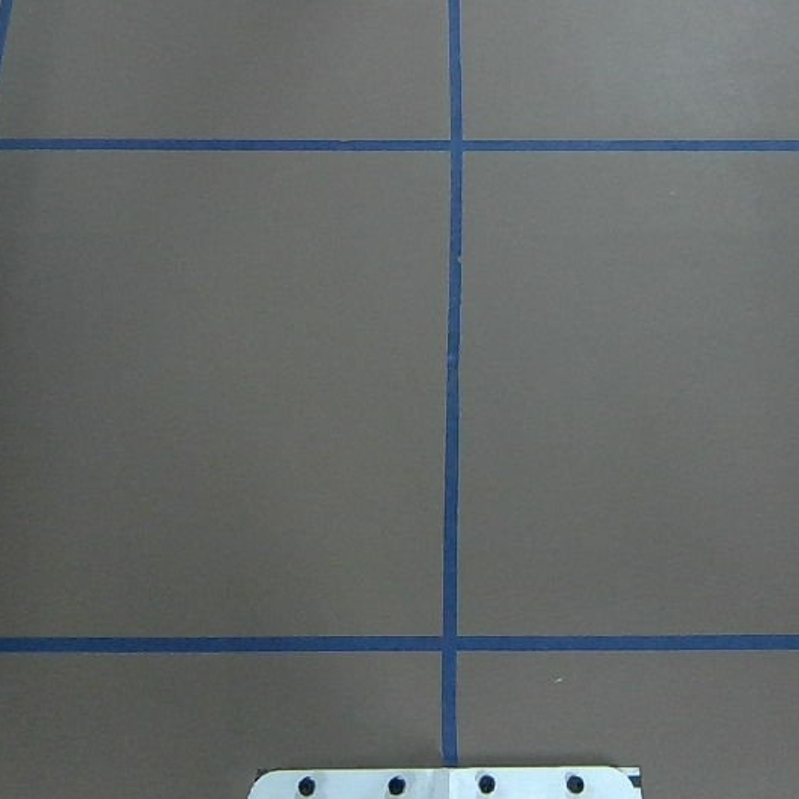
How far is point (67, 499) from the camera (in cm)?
78.9
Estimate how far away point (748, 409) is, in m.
0.822
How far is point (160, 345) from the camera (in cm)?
83.2
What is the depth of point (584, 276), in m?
0.861
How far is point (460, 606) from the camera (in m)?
0.768
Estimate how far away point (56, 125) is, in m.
0.901
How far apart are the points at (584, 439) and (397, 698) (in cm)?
23.2
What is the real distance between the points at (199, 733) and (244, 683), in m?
0.043
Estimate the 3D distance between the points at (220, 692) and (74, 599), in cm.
12.9
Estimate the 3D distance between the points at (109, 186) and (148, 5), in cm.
17.6
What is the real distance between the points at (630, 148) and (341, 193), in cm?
24.9
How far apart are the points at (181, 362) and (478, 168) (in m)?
0.290
